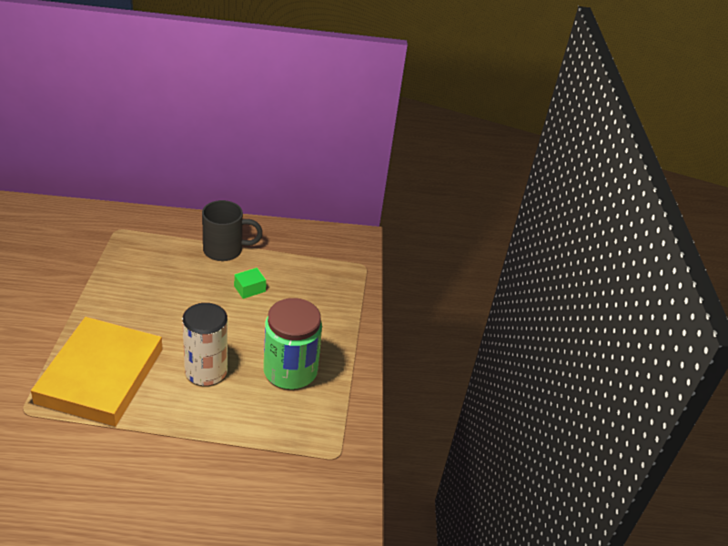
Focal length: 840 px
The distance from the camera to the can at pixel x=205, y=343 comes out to 4.0 ft.
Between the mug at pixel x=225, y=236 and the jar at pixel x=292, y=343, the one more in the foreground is the jar.
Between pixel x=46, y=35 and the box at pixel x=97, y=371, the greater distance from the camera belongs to pixel x=46, y=35.
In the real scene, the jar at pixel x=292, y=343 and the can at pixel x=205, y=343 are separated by 0.4 ft, point to point.
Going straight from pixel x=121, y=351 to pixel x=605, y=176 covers 2.5 ft.
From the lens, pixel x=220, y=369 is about 4.2 ft away.
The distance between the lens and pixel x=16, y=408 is 4.0 ft.
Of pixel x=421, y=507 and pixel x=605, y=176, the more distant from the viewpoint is pixel x=421, y=507.
